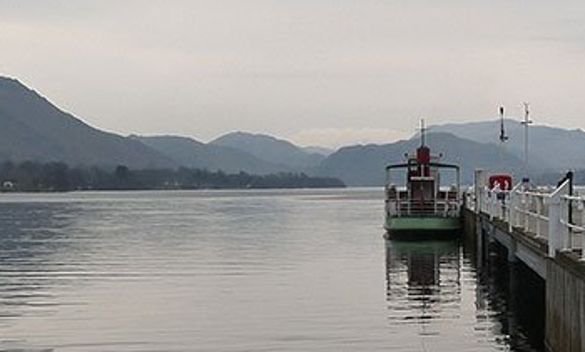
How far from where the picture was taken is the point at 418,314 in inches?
1323

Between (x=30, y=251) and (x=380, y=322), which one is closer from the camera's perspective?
(x=380, y=322)

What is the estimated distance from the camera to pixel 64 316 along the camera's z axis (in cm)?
3400

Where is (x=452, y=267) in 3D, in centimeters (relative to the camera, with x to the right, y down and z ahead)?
(653, 376, 5044)

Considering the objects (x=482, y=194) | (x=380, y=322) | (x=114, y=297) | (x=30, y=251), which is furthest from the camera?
(x=30, y=251)

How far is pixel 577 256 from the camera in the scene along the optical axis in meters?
21.3

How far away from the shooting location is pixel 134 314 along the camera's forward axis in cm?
3439

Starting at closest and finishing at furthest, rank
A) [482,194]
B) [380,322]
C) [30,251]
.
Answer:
[380,322]
[482,194]
[30,251]

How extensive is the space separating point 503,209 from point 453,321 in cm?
1508

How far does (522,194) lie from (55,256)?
34495 millimetres

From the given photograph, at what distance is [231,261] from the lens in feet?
188

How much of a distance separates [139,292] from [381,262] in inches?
656

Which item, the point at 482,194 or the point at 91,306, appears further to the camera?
the point at 482,194

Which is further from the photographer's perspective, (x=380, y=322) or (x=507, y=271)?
(x=507, y=271)

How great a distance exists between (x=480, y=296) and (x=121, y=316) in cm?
1151

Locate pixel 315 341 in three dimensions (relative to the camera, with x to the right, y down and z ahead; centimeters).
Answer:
(52, 378, 2841)

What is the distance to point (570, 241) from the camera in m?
24.1

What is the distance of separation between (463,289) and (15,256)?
2936 cm

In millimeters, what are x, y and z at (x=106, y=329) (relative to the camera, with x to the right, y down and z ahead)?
(-4614, 3809, 31042)

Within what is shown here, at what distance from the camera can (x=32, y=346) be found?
2791cm

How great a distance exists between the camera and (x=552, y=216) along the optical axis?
77.9ft

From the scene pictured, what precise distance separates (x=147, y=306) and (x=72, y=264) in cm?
1999

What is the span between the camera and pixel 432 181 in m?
71.3
